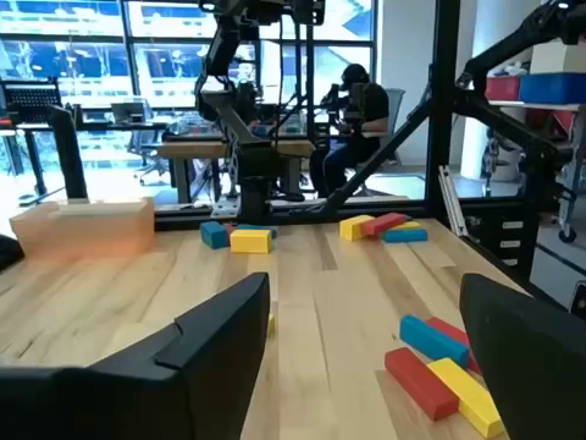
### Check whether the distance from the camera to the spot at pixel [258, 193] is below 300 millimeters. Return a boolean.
false

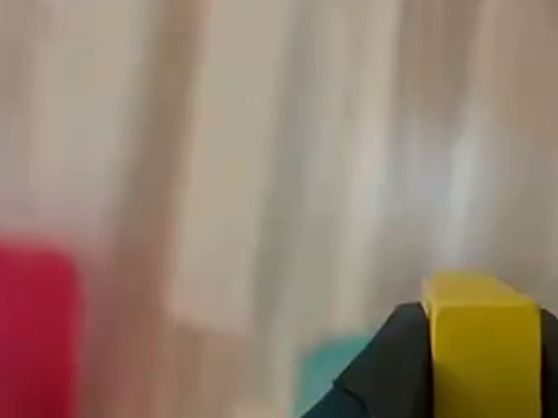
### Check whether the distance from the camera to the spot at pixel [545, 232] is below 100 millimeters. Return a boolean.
false

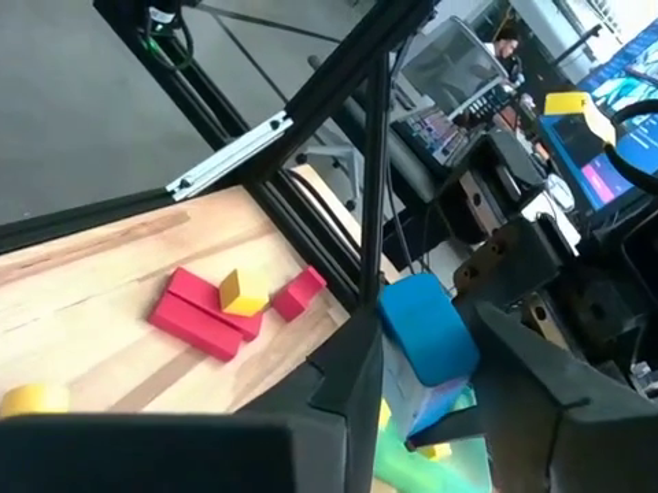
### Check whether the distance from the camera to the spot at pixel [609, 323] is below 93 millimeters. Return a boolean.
false

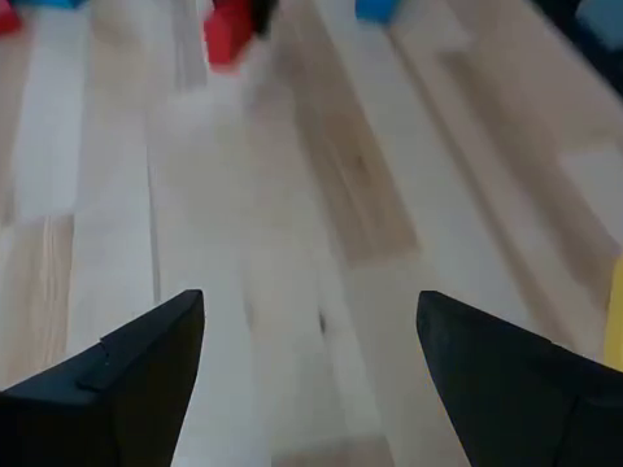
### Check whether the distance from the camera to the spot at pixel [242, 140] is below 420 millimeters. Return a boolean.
true

